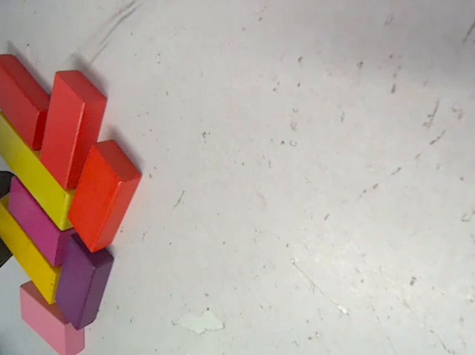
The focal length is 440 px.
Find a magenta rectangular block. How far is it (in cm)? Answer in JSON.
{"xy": [48, 236], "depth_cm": 29.0}
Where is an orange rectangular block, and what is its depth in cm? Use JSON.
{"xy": [109, 173], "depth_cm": 23.6}
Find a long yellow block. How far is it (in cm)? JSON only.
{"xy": [21, 160], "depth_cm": 29.2}
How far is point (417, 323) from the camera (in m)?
0.164
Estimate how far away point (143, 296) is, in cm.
26.4
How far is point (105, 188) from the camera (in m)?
0.241
